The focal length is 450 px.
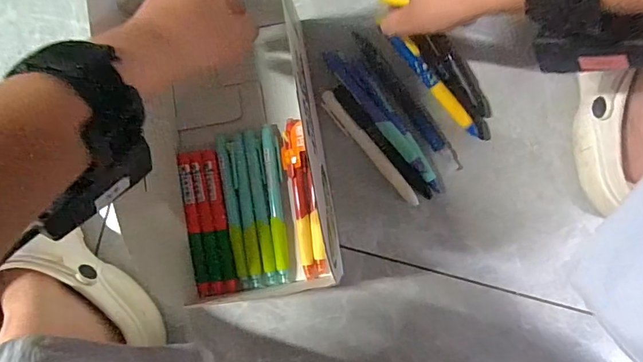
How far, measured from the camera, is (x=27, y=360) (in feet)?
0.69

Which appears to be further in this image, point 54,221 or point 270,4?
point 270,4

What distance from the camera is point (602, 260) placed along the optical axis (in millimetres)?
184

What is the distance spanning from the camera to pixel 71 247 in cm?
39.8

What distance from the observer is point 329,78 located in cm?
41.3

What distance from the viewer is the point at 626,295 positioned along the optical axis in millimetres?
177

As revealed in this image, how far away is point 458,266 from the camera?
0.40 m

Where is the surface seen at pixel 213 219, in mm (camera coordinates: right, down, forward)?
(-98, 34, 408)

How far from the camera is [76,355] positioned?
0.722 feet

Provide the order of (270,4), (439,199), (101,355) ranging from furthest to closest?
(439,199) → (270,4) → (101,355)

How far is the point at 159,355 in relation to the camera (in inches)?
9.48

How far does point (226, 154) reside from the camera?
0.41 meters

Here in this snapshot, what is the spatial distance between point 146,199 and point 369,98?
0.712 ft

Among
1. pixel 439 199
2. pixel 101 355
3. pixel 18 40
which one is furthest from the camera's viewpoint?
pixel 18 40

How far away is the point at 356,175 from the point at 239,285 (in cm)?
14.3

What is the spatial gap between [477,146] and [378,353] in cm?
20.3

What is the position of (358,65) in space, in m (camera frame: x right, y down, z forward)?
(0.034, -0.105, 0.412)

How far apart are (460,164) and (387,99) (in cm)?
8.7

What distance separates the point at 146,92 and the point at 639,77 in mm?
330

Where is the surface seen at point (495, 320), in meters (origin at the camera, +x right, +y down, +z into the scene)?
(0.151, 0.121, 0.391)

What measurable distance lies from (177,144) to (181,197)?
0.161 ft
